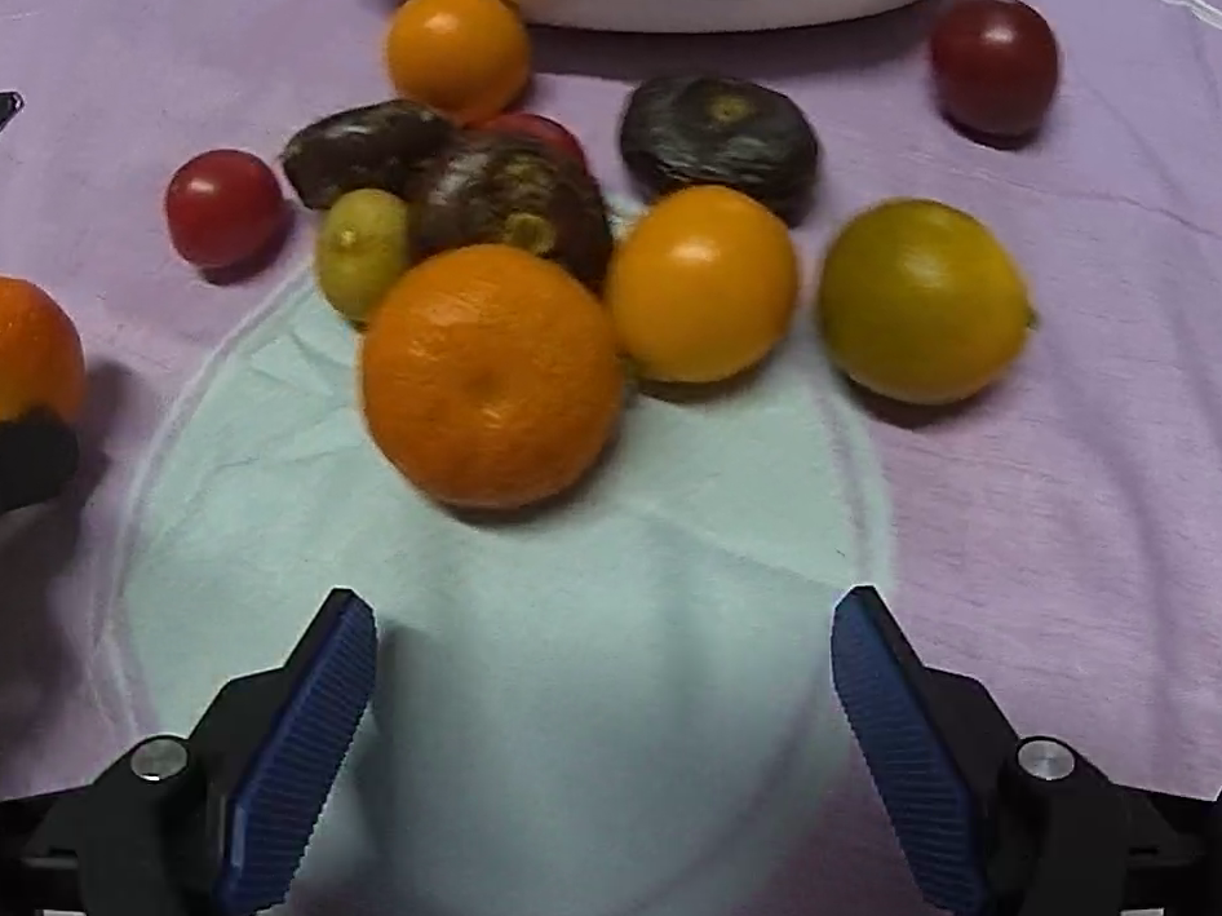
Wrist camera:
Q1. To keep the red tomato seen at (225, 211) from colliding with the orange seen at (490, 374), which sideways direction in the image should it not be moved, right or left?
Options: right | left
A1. right

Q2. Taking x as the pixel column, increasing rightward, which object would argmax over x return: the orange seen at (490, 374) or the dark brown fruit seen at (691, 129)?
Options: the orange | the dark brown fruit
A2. the dark brown fruit

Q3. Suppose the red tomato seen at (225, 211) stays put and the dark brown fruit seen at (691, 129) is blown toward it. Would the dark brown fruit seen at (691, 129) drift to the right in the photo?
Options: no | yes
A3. no

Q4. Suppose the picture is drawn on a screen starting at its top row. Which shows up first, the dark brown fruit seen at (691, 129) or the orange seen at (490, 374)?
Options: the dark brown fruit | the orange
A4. the dark brown fruit

